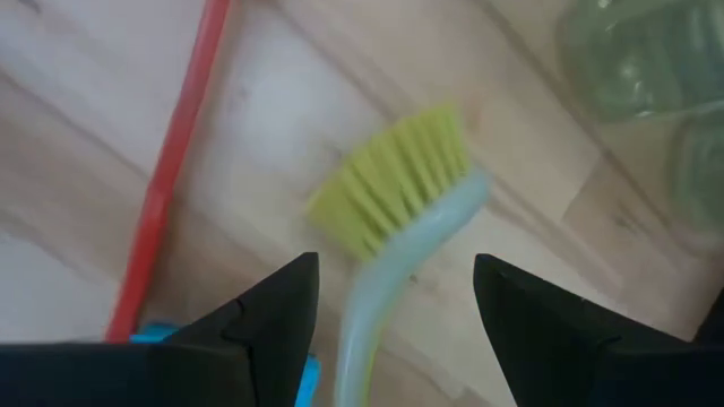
How far forward must the end effector still travel before its fingertips draw level with the yellow brush at [405, 191] (cm)? Leave out the unit. -> 5
how should u move the fingers to reach the red brush at [160, 192] (side, height, depth)
Report lengths in cm. Leave out the unit. Count right and up and forward as positive. -> [-8, 1, 3]
